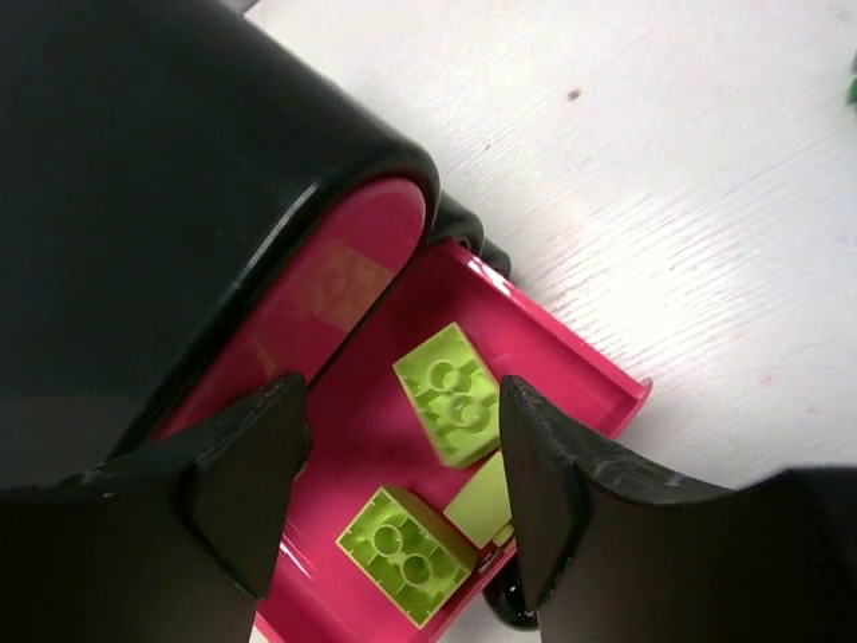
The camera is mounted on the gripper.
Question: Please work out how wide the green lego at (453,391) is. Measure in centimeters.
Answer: 3.2 cm

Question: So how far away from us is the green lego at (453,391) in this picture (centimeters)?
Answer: 20.4 cm

